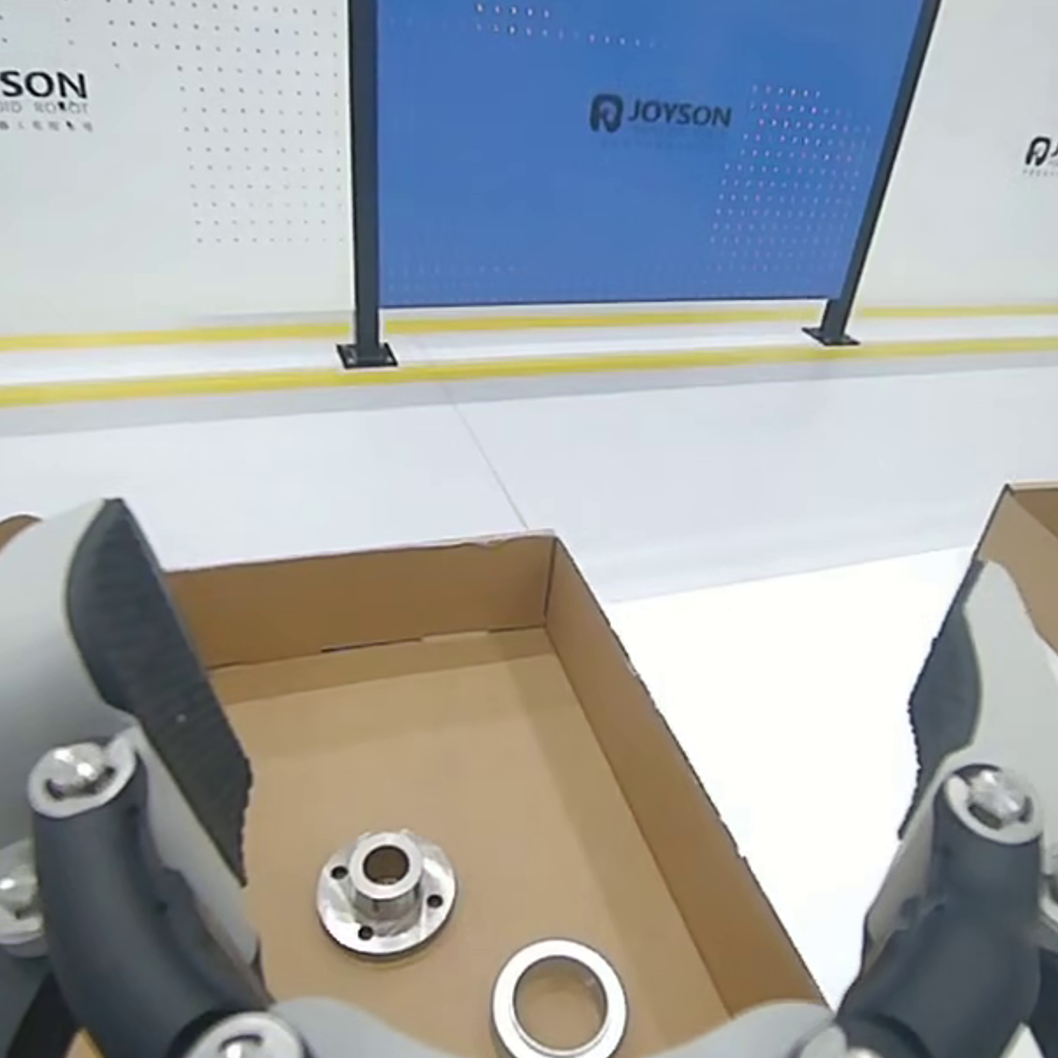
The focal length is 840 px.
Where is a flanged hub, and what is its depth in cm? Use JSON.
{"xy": [390, 897], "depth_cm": 33.2}
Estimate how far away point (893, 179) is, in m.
2.40
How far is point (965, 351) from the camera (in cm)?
271.6
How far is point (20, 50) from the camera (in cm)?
154.5
